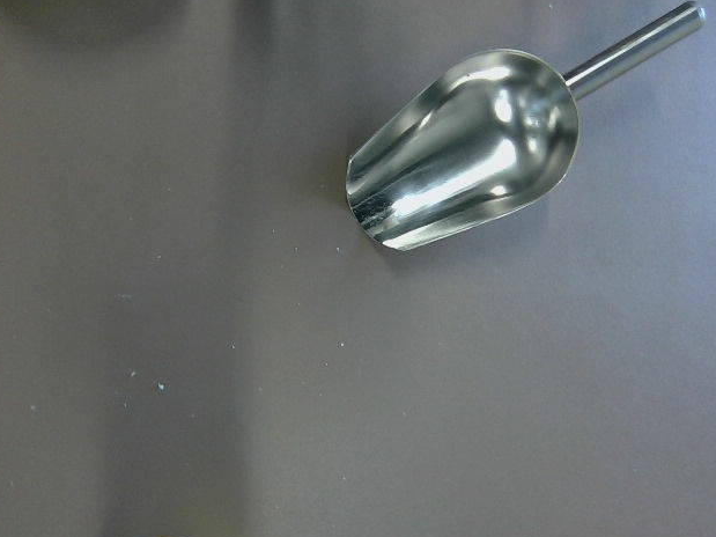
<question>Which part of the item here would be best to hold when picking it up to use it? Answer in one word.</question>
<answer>handle</answer>
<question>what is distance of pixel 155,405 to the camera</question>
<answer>Approximately 0.341 m</answer>
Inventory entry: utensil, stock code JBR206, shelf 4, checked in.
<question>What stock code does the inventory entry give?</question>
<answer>JBR206</answer>
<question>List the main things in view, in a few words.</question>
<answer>metal scoop, grey surface, small specks</answer>
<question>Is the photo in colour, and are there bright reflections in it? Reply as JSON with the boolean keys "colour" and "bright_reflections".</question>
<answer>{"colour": true, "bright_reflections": true}</answer>
